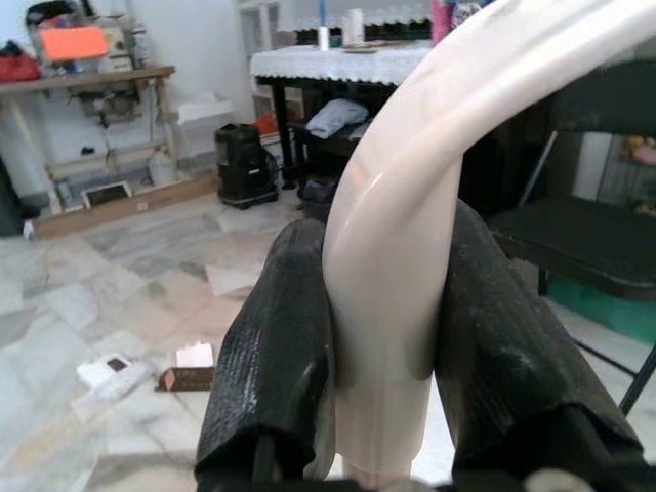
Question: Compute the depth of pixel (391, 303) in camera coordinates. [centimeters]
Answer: 6

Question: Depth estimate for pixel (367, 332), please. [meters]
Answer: 0.07

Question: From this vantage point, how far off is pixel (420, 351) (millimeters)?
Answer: 76

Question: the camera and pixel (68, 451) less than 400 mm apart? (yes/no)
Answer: No.

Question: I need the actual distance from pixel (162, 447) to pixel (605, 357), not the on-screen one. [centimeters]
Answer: 101

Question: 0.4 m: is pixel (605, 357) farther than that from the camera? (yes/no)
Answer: Yes.

